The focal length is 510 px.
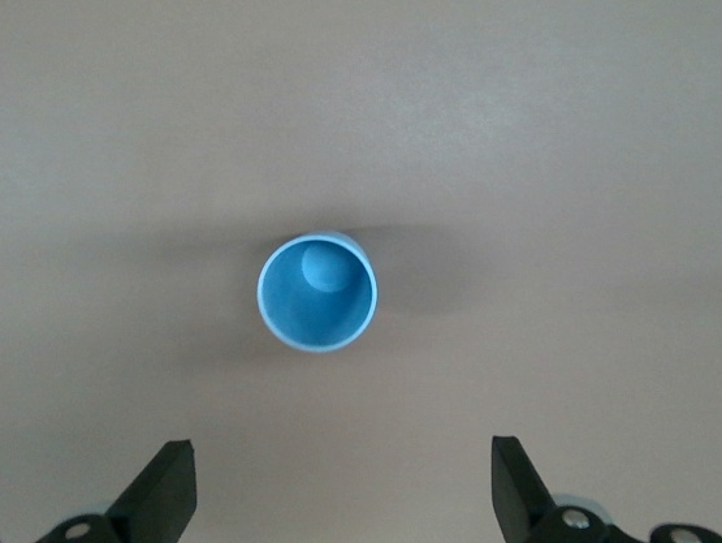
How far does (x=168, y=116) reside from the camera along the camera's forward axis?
404mm

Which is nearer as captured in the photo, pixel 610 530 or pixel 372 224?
pixel 610 530

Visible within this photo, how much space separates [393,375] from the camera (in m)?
0.44

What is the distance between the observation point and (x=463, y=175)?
0.41 m

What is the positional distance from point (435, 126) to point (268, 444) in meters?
0.32

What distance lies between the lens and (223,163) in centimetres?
41.1

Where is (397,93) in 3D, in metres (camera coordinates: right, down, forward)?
(0.029, -0.140, 0.393)

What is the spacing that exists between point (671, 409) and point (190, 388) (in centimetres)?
43.0

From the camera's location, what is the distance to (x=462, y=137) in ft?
1.31

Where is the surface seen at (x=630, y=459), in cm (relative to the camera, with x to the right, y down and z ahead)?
(24.6, 17.1, 45.1)

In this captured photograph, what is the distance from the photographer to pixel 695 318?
0.42 meters

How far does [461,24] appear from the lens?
379 millimetres

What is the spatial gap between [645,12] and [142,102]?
1.305ft

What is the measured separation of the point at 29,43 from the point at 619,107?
467 mm

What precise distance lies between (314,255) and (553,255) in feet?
0.66

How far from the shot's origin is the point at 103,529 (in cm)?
10.7

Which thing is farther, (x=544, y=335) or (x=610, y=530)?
(x=544, y=335)

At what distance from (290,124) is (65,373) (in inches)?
11.74

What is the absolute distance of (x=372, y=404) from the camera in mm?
450

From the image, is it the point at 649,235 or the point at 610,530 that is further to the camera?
the point at 649,235

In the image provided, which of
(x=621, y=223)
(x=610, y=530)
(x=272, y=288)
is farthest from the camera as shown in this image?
(x=621, y=223)

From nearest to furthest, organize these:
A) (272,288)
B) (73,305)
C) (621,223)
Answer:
(272,288)
(621,223)
(73,305)

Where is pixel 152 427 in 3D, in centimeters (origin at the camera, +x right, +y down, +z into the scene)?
(-18.9, 14.2, 46.3)
